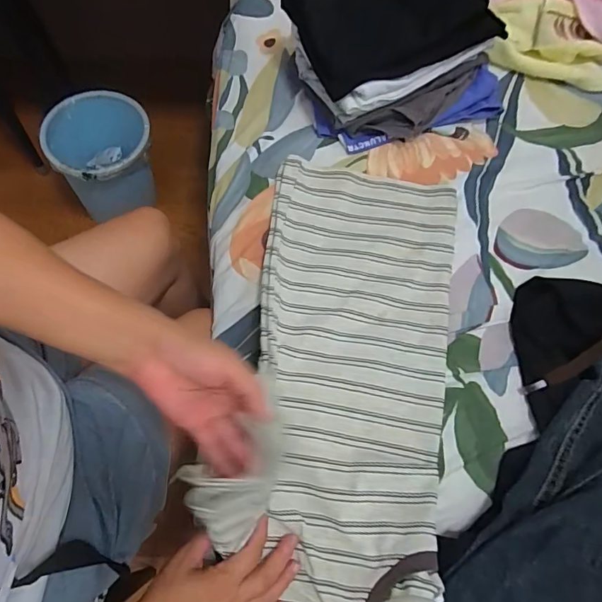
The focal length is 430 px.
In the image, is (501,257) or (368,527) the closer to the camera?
(368,527)

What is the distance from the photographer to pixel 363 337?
518 millimetres

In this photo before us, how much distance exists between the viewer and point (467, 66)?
624 mm

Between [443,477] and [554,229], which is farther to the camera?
[554,229]

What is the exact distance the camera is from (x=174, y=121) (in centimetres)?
130.2

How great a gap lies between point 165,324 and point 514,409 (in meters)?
0.408

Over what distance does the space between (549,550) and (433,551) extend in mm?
100

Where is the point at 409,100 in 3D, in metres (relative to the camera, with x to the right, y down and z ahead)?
(0.140, -0.275, 0.622)

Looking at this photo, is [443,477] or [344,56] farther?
[344,56]

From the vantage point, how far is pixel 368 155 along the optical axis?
628mm

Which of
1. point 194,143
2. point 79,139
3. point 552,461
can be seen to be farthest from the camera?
point 194,143

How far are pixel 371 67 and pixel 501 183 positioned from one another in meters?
0.239

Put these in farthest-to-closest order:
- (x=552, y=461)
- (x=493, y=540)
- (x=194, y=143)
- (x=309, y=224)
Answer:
(x=194, y=143), (x=309, y=224), (x=552, y=461), (x=493, y=540)

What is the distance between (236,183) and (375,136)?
20.5 cm

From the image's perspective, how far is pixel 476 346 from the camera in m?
0.548

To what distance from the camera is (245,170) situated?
0.618 metres

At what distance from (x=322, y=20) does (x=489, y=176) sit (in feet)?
1.028

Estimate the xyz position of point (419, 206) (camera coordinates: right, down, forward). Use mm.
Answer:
(149, -124, 601)

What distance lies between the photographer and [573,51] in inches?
28.06

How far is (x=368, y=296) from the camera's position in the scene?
542 millimetres

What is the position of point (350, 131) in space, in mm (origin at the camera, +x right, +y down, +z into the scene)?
(62, -237, 623)

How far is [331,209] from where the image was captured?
58.8cm

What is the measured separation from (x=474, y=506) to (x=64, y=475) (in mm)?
414
